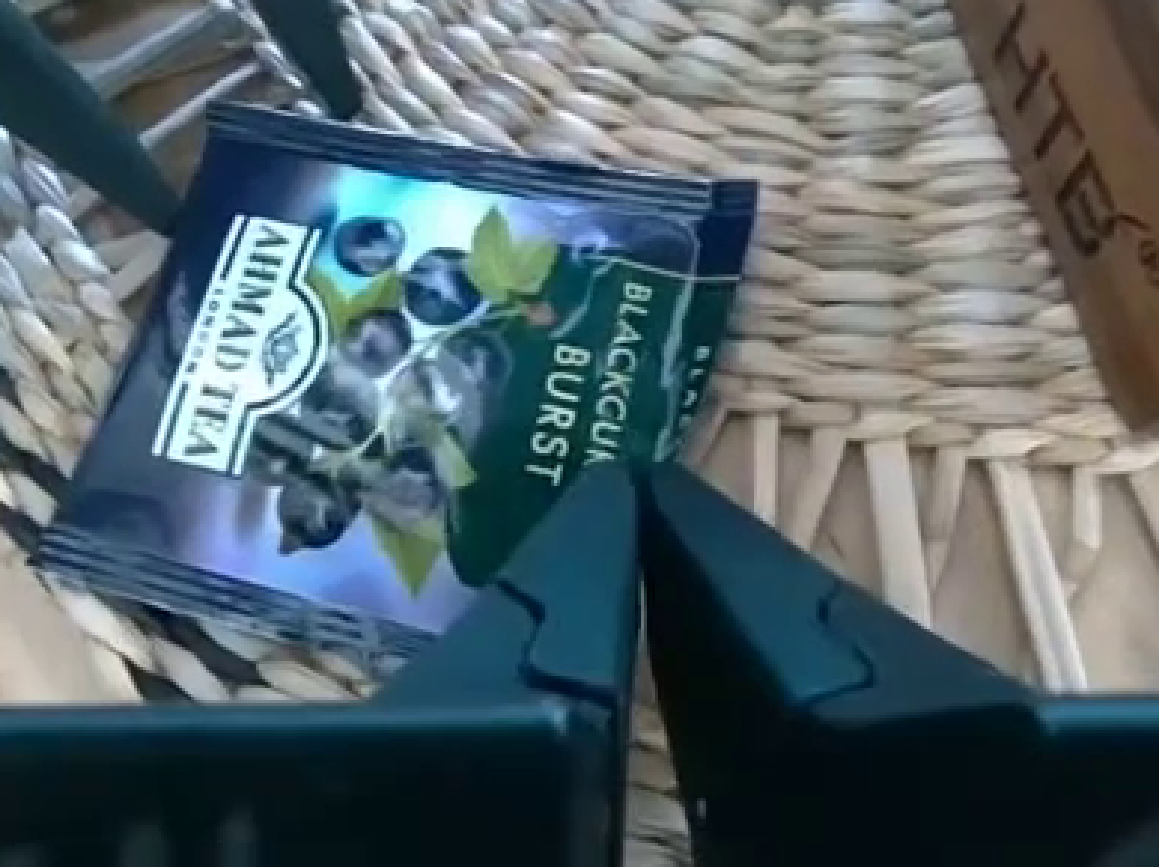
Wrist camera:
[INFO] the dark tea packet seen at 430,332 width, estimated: 6.9 centimeters
